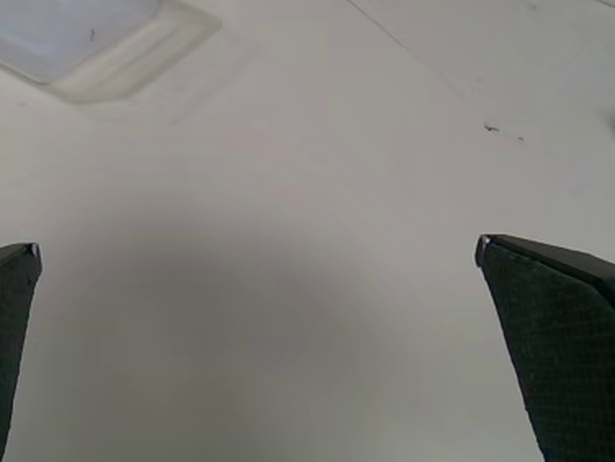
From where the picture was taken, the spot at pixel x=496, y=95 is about 37.7 cm away.
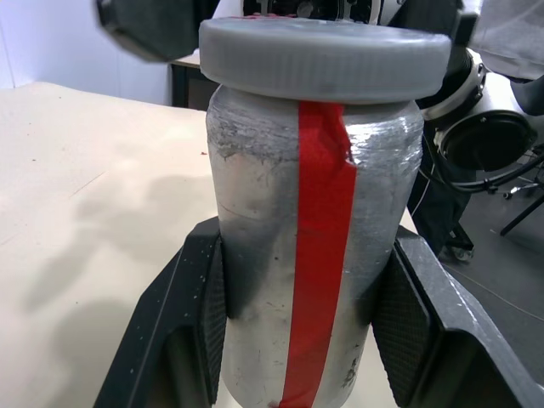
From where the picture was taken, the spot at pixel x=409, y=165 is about 6.3 cm away.
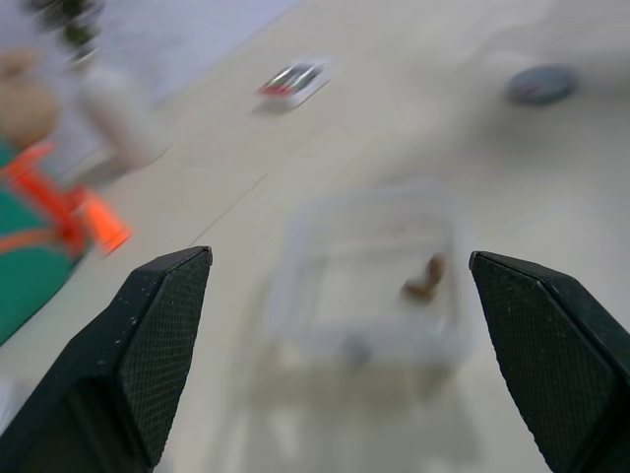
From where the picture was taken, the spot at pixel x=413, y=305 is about 22.4 cm away.
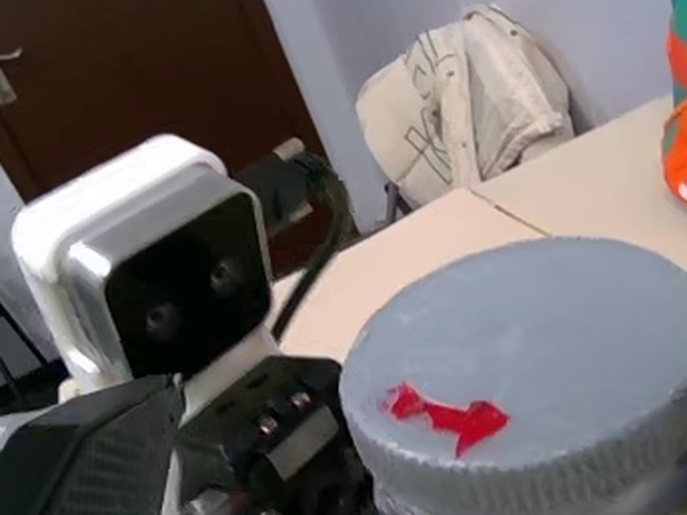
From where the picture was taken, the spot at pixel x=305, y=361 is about 20.3 cm away.
